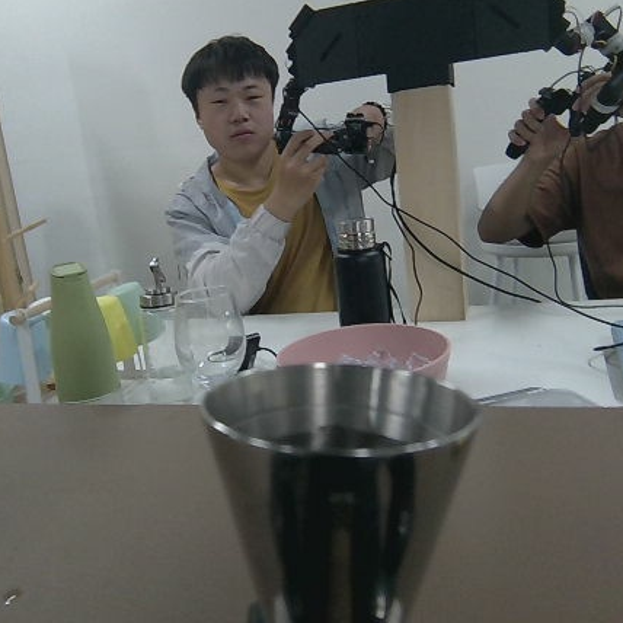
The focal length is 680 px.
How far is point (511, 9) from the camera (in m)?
1.026
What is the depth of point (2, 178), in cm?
199.6
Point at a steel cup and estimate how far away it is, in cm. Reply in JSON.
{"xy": [341, 494], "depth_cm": 19.7}
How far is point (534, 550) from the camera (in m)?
0.376
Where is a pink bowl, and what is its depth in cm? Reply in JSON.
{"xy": [366, 350], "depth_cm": 85.2}
